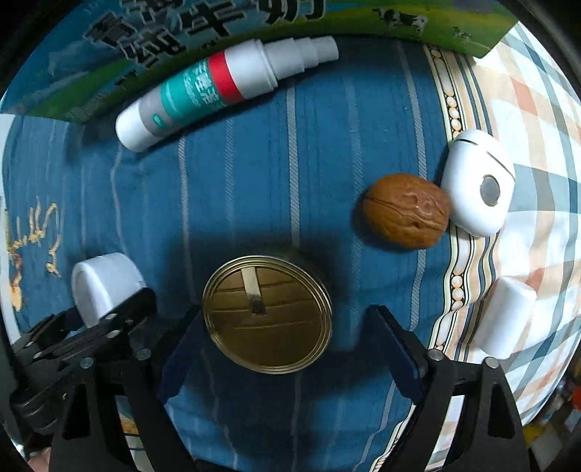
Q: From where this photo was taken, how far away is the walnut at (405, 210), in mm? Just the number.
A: 80
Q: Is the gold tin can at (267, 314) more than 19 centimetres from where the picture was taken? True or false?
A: False.
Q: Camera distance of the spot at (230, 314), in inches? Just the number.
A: 4.0
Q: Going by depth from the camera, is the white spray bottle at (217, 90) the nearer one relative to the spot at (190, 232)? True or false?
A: True.
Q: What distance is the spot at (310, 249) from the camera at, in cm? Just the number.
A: 11.0
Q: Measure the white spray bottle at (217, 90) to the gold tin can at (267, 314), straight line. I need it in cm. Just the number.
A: 10.4
